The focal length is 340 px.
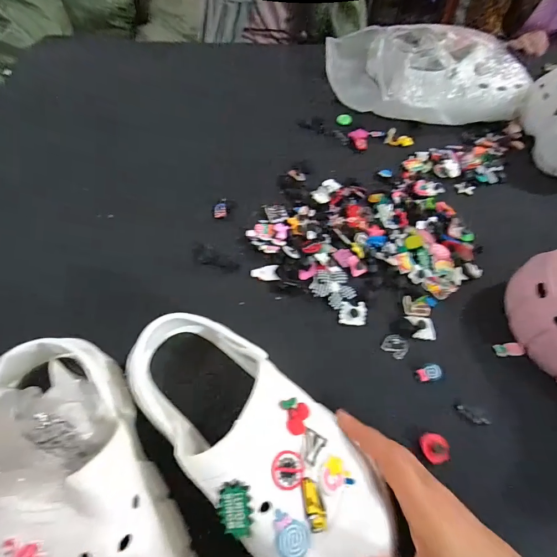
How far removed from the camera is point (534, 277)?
0.381 m

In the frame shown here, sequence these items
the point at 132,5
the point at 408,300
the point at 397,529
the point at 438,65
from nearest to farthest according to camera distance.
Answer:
the point at 397,529 < the point at 408,300 < the point at 438,65 < the point at 132,5

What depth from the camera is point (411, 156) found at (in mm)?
574

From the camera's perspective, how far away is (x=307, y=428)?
253mm

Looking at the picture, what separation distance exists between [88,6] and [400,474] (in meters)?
2.237

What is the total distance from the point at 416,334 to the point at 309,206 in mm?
226

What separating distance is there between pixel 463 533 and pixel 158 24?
7.337 ft

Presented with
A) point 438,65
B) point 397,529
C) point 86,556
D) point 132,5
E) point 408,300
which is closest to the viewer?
point 86,556

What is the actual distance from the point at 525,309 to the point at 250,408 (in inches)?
13.13

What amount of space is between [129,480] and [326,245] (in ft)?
1.082

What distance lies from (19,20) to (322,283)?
1848mm

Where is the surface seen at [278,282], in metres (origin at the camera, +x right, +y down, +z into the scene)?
(0.000, 0.004, 0.420)

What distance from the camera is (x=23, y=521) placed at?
20.7 centimetres

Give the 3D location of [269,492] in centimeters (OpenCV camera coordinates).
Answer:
(-0.6, 14.2, 22.4)

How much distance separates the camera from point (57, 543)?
0.205 m

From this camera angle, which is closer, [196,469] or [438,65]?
[196,469]

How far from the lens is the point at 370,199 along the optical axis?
1.664ft

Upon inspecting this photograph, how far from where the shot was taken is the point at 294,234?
0.460 m

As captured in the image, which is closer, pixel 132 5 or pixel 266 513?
pixel 266 513

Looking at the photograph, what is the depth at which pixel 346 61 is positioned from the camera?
712 mm

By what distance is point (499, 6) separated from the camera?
1.042 m

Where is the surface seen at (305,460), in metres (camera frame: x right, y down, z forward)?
(0.019, 0.129, 0.240)

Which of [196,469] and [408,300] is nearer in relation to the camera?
[196,469]
